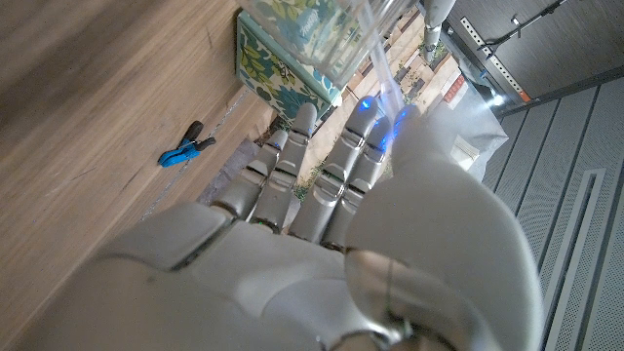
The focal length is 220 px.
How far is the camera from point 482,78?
6.201 ft

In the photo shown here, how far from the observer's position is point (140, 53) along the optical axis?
0.16 meters

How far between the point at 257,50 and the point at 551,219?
1.78 m

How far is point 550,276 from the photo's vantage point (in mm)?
1119

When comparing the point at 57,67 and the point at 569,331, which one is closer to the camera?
the point at 57,67

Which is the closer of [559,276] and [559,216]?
[559,276]

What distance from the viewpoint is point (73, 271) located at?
10.62 inches

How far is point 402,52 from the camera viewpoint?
855 mm

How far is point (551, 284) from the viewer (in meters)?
1.10

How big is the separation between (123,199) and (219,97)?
0.17m

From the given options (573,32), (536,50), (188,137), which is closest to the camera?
(188,137)

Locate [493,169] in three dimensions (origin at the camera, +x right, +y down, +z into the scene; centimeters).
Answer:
(147.7, -10.9, 180.8)

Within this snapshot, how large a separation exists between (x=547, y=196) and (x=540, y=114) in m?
0.79

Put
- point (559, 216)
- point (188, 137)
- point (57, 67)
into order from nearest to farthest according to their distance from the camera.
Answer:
point (57, 67) → point (188, 137) → point (559, 216)

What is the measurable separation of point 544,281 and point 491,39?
1.57 meters

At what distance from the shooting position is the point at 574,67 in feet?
4.98

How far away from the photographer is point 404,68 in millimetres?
849

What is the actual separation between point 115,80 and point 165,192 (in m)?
0.26

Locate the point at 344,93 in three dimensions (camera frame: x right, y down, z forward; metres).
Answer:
(0.099, -0.287, 0.750)

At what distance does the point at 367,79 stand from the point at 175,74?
703 mm

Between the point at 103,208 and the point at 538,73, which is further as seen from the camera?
the point at 538,73

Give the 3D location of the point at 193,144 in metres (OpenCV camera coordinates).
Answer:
(-0.171, -0.050, 0.305)

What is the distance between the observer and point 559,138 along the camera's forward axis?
4.941 feet
